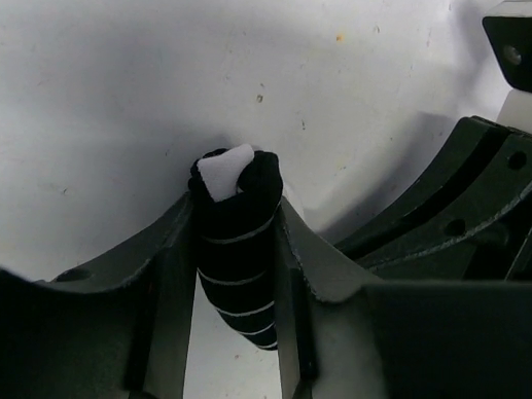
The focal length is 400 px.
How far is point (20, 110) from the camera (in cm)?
11.4
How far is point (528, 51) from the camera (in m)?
0.163
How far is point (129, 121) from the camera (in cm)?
13.2
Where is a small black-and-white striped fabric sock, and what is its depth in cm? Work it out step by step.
Position in the image: (237, 185)
Opposite edges: (230, 325), (237, 147)
Size in pixels = √((237 − 230)² + (325 − 147)²) = 178 px
Actual size ≈ 6.5 cm
Distance from the camera = focal length × actual size ÷ size in pixels = 400 × 6.5 ÷ 178 = 14.6 cm
